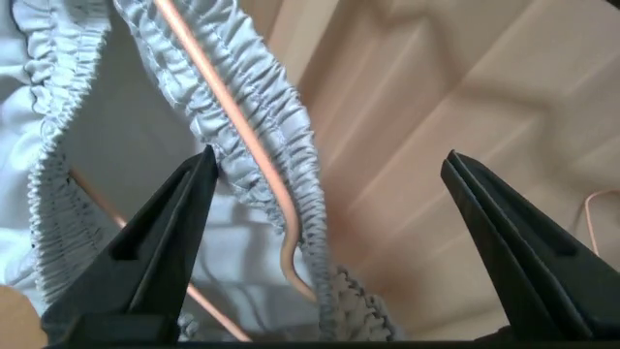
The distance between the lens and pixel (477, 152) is 52.3 centimeters.
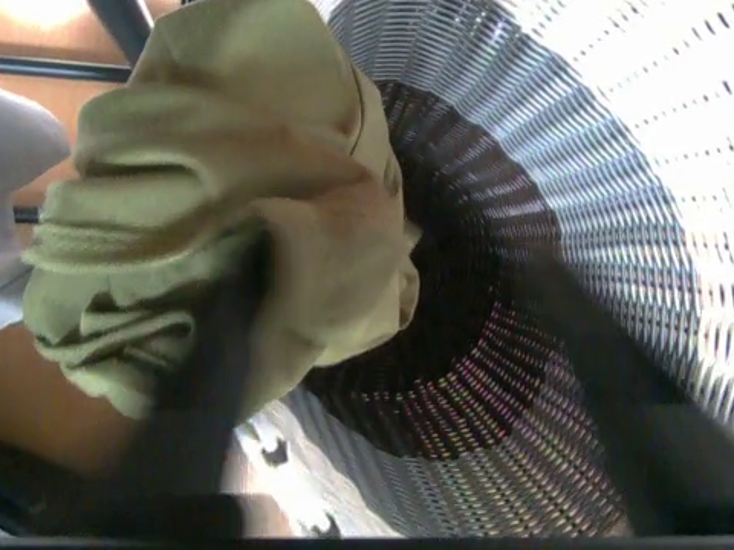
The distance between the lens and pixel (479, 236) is 58.7 centimeters.
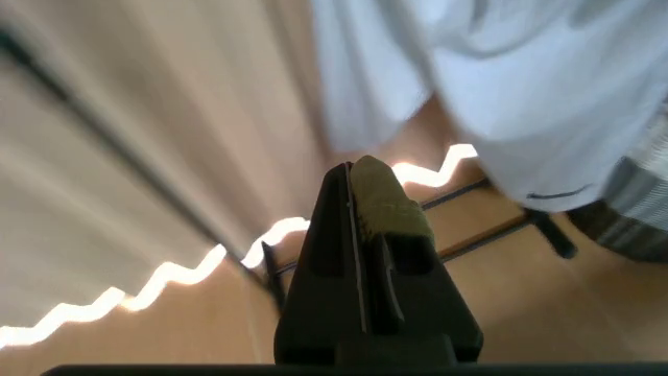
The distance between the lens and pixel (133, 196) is 74.3 centimeters.
